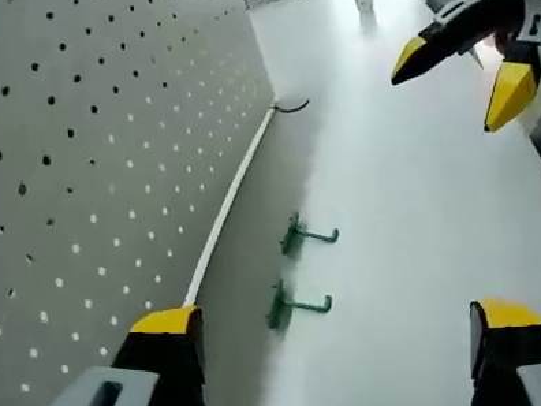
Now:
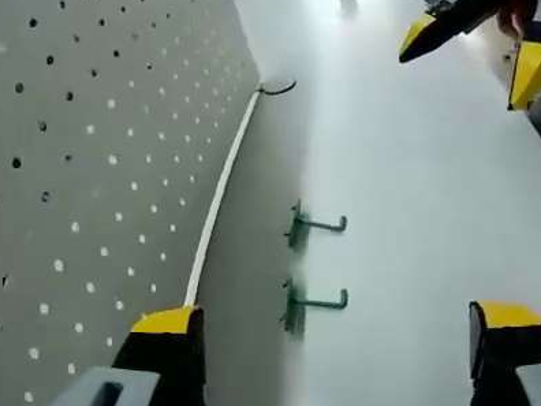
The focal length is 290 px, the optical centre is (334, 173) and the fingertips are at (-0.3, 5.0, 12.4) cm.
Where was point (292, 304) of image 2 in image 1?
[280, 305]
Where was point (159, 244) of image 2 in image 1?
[166, 243]
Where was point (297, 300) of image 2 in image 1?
[284, 301]
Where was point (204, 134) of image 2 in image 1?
[216, 148]
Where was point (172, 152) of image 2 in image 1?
[185, 162]
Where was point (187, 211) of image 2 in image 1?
[196, 216]
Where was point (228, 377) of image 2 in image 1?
[220, 376]
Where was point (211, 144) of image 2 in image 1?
[222, 157]
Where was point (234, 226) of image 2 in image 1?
[237, 234]
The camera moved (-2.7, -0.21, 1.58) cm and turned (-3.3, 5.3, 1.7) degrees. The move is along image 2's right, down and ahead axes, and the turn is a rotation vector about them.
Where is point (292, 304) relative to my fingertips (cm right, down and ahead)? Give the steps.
Same point in image 1: (280, 305)
Lens distortion: large, but it mostly cancels out here
With the camera's turn undone = (280, 305) rotated by (3.3, -5.3, -1.7) degrees = (257, 290)
Parallax in x = 257 - 292 = -35 px
Pixels from centre = 257 - 334 = -77 px
Depth = (focal length * move right - pixels from centre * move ahead) / parallax = (290 * (-2.7) - (-77) * 1.58) / (-35) = (-783 - (-121.66)) / (-35) = -661.34 / (-35) = 18.9 cm
Right of the camera ~ -2.9 cm
Down from the camera ~ 9.3 cm
Offset = (right, down, depth) - fingertips = (-2.9, 9.3, 18.9) - (-0.3, 5.0, 12.4) = (-2.6, 4.3, 6.5) cm
Between the fingers? no
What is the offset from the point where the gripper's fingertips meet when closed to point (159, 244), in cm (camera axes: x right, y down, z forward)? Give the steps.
Same point in image 1: (166, 243)
Lens distortion: large, but it mostly cancels out here
With the camera's turn undone = (166, 243) rotated by (3.3, -5.3, -1.7) degrees = (133, 235)
Parallax in x = 133 - 159 = -26 px
Pixels from centre = 133 - 334 = -201 px
Depth = (focal length * move right - pixels from centre * move ahead) / parallax = (290 * (-2.7) - (-201) * 1.58) / (-26) = (-783 - (-317.58)) / (-26) = -465.42 / (-26) = 17.9 cm
Right of the camera ~ -12.8 cm
Down from the camera ~ 5.1 cm
Offset = (right, down, depth) - fingertips = (-12.8, 5.1, 17.9) - (-0.3, 5.0, 12.4) = (-12.5, 0.1, 5.5) cm
Between the fingers? no
